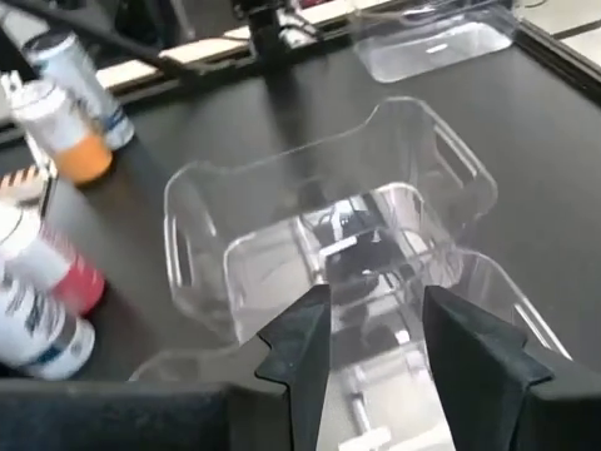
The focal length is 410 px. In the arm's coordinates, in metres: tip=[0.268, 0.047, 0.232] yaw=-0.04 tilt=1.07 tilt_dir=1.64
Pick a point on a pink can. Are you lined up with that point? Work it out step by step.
Pink can: pixel (4, 232)
Where the gripper would land if lowered straight down: below the image
Offset right in the image ≈ -0.312 m
Offset up in the image ≈ 0.154 m
Image right, in the arm's axes = (cos(yaw), sin(yaw)) = (cos(-0.04), sin(-0.04)) = (0.999, -0.040)
Image up, in the arm's axes = (-sin(yaw), cos(yaw)) = (0.040, 0.999)
Move = offset right × image right + offset up × image up = -0.312 × (0.999, -0.040) + 0.154 × (0.040, 0.999) = (-0.306, 0.166) m
Goal = tip + move = (0.268, 0.047) + (-0.306, 0.166) = (-0.038, 0.213) m
Distance to move = √((-0.306)² + 0.166²) = 0.348 m
Lined up (within 0.02 m)? 0.348 ≥ 0.02, so no
